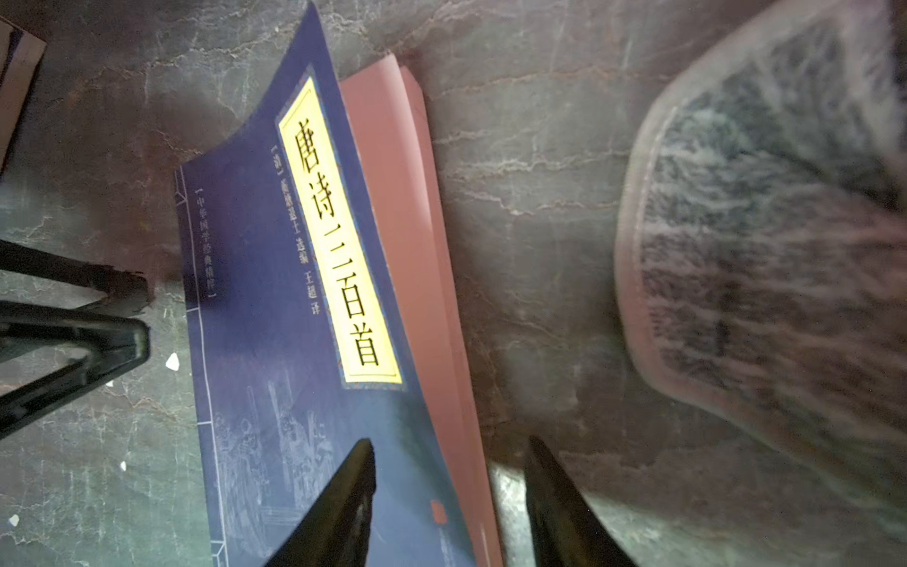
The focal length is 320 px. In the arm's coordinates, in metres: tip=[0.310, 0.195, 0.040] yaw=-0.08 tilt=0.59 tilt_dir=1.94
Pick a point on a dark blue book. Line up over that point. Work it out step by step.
Dark blue book: pixel (307, 381)
Spot straight below the gripper: (457, 447)
Error right in the image ≈ -0.065 m
Error up in the image ≈ 0.015 m
Image right, in the arm's axes = (cos(yaw), sin(yaw)) = (cos(-0.08), sin(-0.08)) = (0.997, -0.080)
Image up, in the arm's axes = (-sin(yaw), cos(yaw)) = (0.080, 0.997)
Move = error right * image right + error up * image up = -0.065 * (0.997, -0.080) + 0.015 * (0.080, 0.997) = (-0.064, 0.020) m
Target = tip + move = (0.310, 0.195) + (-0.064, 0.020) = (0.246, 0.215) m
Distance to move = sqrt((-0.064)^2 + 0.020^2) = 0.067 m
Lined up to begin with (within 0.02 m)? 0.067 >= 0.02, so no
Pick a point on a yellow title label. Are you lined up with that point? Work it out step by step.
Yellow title label: pixel (357, 317)
Spot straight below the gripper: (457, 447)
Error right in the image ≈ -0.034 m
Error up in the image ≈ 0.039 m
Image right, in the arm's axes = (cos(yaw), sin(yaw)) = (cos(-0.08), sin(-0.08)) = (0.997, -0.080)
Image up, in the arm's axes = (-sin(yaw), cos(yaw)) = (0.080, 0.997)
Move = error right * image right + error up * image up = -0.034 * (0.997, -0.080) + 0.039 * (0.080, 0.997) = (-0.031, 0.042) m
Target = tip + move = (0.310, 0.195) + (-0.031, 0.042) = (0.279, 0.237) m
Distance to move = sqrt((-0.031)^2 + 0.042^2) = 0.052 m
Lined up (within 0.02 m)? 0.052 >= 0.02, so no
